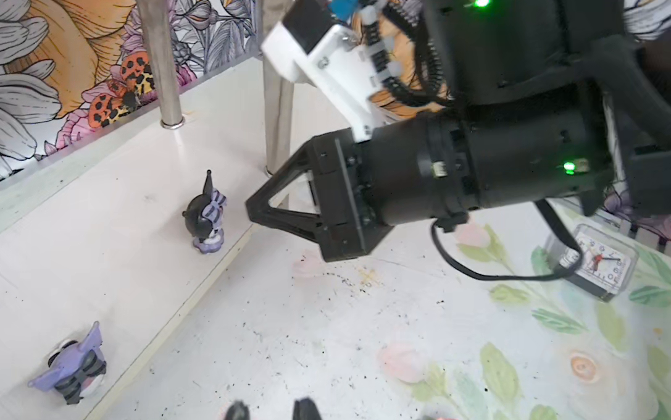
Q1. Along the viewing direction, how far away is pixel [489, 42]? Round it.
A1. 18 centimetres

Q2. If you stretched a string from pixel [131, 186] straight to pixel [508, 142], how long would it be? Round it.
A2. 37 centimetres

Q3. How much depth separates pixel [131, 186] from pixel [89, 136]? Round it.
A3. 18 centimetres

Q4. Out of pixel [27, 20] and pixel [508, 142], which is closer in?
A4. pixel [508, 142]

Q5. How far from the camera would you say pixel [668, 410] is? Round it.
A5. 41 centimetres

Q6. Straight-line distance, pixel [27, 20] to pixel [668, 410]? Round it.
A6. 76 centimetres

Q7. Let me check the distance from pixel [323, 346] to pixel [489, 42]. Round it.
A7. 30 centimetres

